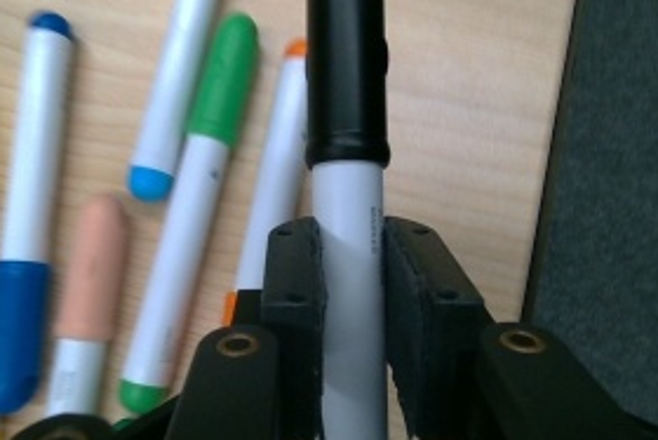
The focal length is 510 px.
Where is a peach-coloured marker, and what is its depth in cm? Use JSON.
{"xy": [92, 285], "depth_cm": 16.0}
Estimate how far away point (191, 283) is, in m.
0.165
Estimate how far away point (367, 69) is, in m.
0.103
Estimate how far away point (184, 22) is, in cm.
17.6
